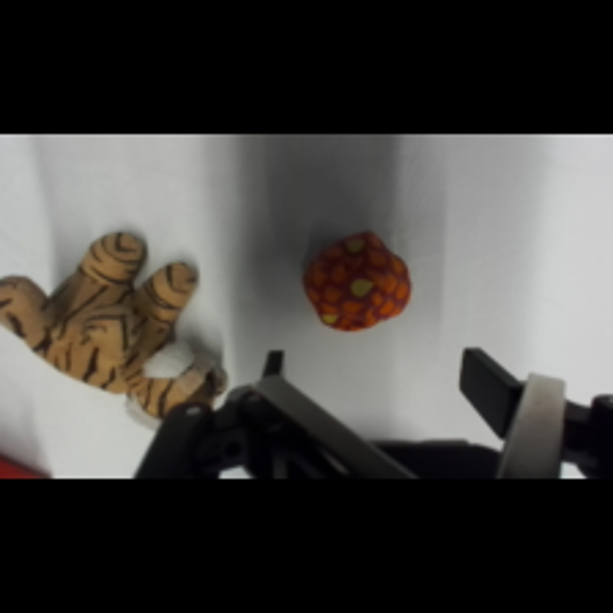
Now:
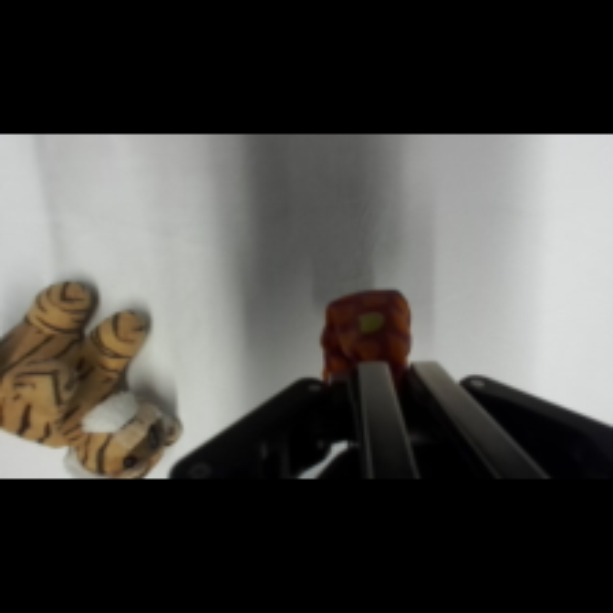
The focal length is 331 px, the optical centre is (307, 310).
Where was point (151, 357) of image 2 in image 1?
[198, 308]
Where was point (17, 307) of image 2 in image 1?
[69, 258]
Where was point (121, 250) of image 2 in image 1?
[169, 201]
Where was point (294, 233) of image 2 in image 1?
[342, 186]
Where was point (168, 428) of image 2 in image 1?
[218, 378]
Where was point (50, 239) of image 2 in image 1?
[98, 189]
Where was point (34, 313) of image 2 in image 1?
[88, 263]
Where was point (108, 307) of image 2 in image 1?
[156, 259]
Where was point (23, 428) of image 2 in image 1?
[89, 372]
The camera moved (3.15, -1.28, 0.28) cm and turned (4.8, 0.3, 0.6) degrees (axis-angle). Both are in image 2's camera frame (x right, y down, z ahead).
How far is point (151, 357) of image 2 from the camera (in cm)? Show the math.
In image 1: (198, 308)
Lens distortion: small
Corrected for the turn = (198, 308) rotated by (-4.8, -0.3, -0.6) degrees = (196, 337)
Disparity in x = 196 − 151 = 45 px
Pixels from centre = 196 − 307 = -111 px
Depth = (focal length × move right − pixels from centre × move ahead) ÷ disparity = (331 × 3.15 − (-111) × 0.28) ÷ 45 = (1042.65 − (-31.08)) ÷ 45 = 1073.73 ÷ 45 = 23.9 cm
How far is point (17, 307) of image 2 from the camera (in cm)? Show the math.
In image 1: (69, 258)
Lens distortion: small
Corrected for the turn = (69, 258) rotated by (-4.8, -0.3, -0.6) degrees = (68, 288)
Disparity in x = 68 − 17 = 51 px
Pixels from centre = 68 − 307 = -239 px
Depth = (focal length × move right − pixels from centre × move ahead) ÷ disparity = (331 × 3.15 − (-239) × 0.28) ÷ 51 = (1042.65 − (-66.92)) ÷ 51 = 1109.57 ÷ 51 = 21.8 cm
